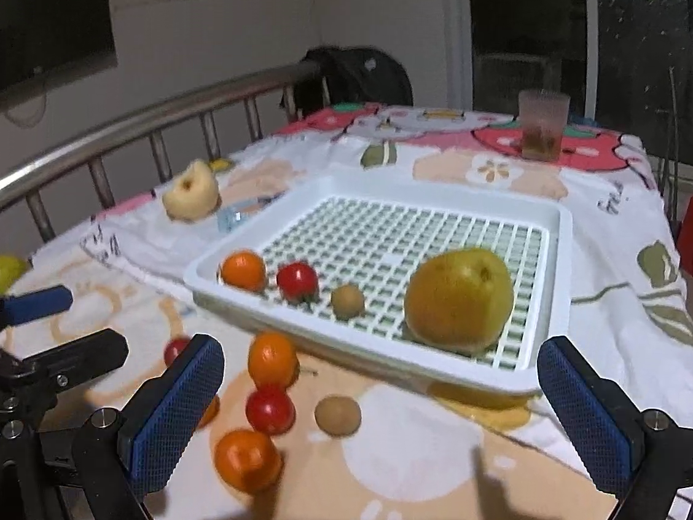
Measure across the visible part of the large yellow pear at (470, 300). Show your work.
True size ≈ 6.8 cm
Edges: (408, 285), (512, 310)
Size in pixels = √((512 − 408)² + (310 − 285)²) = 107 px
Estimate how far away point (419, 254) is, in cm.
35.3
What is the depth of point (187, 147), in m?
1.754
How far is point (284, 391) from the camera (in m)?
0.218
